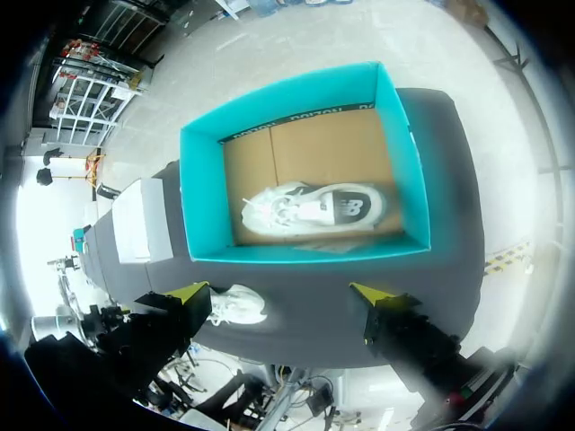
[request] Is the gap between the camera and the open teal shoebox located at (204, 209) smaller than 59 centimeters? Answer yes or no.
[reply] yes
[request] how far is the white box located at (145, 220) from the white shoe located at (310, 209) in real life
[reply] 53.8 centimeters
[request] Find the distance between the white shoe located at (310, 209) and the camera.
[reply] 31.2 centimeters
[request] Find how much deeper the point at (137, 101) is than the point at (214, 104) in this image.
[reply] 68.5 centimeters
